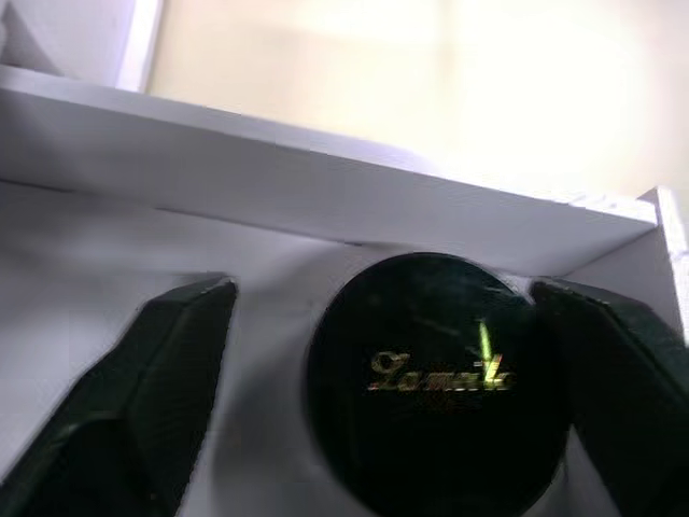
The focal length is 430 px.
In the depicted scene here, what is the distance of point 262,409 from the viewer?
91 millimetres

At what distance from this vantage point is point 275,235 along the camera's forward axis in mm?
114

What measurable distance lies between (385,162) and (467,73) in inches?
3.91

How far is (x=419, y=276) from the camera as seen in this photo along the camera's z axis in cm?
8.4

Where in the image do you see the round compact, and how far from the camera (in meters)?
(436, 389), 0.076 meters

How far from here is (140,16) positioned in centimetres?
13.8

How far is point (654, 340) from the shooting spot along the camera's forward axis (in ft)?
0.211

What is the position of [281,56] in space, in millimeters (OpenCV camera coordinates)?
(-22, -71, 150)

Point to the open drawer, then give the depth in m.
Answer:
(324, 206), 0.098 m

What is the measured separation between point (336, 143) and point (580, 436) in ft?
0.240

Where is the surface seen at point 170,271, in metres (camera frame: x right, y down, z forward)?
(-0.042, 0.004, 0.104)

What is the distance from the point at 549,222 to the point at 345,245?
5.1cm

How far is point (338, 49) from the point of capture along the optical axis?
0.510 ft

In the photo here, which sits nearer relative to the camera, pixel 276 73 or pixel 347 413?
pixel 347 413

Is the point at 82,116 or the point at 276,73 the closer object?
the point at 82,116

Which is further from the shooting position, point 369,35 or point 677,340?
point 369,35

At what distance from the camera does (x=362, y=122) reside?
5.69 inches

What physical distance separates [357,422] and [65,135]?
78 mm

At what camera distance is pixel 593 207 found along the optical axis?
0.088 metres
